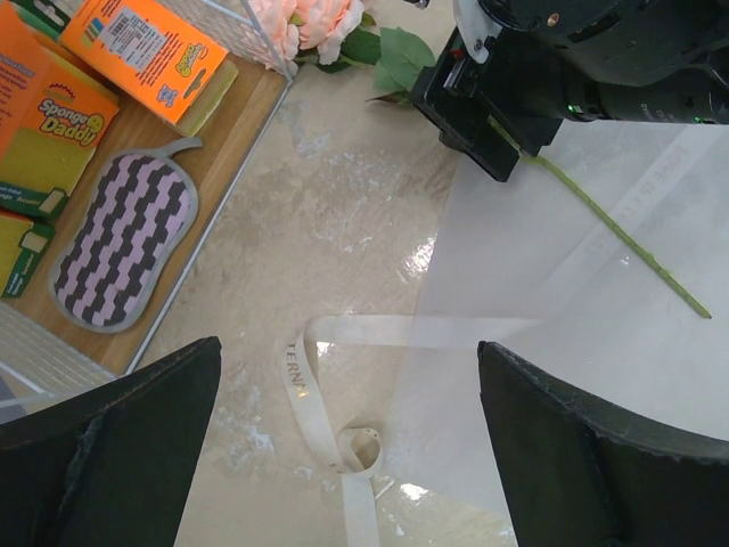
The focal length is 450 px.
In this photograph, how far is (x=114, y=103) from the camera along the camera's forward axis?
0.38m

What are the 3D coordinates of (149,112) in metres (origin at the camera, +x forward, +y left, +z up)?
(0.387, 0.195, 0.145)

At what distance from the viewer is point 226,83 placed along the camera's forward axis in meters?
0.37

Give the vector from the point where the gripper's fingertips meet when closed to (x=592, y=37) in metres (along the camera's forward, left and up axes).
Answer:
(0.003, -0.085, 0.107)

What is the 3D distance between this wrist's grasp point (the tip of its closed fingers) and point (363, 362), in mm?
218

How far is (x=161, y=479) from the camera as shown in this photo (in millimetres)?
105

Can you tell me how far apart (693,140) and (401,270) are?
0.25 m

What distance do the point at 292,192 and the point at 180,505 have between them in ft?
0.97

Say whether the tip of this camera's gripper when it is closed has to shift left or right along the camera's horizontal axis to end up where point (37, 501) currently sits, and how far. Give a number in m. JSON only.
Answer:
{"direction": "left", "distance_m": 0.042}

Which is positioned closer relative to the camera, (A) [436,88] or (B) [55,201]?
(A) [436,88]

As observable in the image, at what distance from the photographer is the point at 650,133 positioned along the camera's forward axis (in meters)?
0.35

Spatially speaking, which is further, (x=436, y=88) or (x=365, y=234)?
(x=365, y=234)

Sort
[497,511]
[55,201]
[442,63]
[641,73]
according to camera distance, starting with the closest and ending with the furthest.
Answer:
[641,73], [442,63], [497,511], [55,201]

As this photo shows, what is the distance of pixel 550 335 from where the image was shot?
34.8cm

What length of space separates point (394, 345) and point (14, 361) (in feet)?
0.92

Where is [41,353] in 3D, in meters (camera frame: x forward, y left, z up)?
(0.346, 0.261, -0.060)

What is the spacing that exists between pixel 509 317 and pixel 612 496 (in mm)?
294

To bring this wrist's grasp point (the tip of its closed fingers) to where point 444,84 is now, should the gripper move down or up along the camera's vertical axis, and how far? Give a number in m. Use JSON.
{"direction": "up", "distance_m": 0.132}

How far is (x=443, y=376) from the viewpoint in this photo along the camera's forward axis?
35.4 centimetres

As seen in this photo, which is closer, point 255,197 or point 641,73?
point 641,73

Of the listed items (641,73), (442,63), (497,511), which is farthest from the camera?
(497,511)

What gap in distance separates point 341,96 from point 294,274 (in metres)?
0.16

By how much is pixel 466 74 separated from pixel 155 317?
30.7 cm

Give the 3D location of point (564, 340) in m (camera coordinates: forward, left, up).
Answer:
(0.346, -0.151, -0.049)

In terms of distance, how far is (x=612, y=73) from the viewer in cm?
17.0

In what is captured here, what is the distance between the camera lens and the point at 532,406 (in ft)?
0.33

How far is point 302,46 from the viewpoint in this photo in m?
0.36
